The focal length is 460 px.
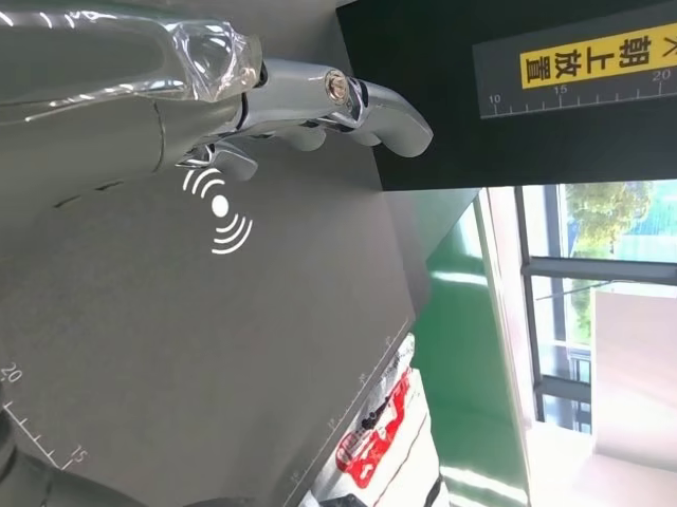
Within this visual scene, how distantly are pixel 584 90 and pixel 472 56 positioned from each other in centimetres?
7.1

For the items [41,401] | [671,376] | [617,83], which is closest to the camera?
[41,401]

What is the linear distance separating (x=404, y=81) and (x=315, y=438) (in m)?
0.271

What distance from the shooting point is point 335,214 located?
349 millimetres

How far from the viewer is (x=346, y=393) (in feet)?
1.203

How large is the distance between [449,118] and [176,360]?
0.804 feet

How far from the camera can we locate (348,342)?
369mm

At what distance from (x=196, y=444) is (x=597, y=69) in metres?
0.306

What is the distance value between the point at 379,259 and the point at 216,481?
0.220 meters

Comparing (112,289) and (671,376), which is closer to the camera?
(112,289)

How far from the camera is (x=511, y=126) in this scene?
310 millimetres

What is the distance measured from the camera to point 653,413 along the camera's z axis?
2139 mm

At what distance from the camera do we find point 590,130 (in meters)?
0.284

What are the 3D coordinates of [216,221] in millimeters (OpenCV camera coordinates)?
(-68, -18, 250)

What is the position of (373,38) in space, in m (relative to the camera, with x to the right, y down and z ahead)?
(0.025, -0.156, 0.333)

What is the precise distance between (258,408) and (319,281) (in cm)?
10.0

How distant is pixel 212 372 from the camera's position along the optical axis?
0.250m

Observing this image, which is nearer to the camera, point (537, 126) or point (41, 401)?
point (41, 401)

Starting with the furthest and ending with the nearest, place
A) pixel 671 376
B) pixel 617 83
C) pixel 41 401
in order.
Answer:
pixel 671 376 > pixel 617 83 > pixel 41 401

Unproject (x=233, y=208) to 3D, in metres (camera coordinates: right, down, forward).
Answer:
(-0.061, -0.026, 0.262)

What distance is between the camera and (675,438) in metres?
2.108

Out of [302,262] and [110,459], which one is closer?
[110,459]

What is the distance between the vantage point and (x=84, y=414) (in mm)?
188
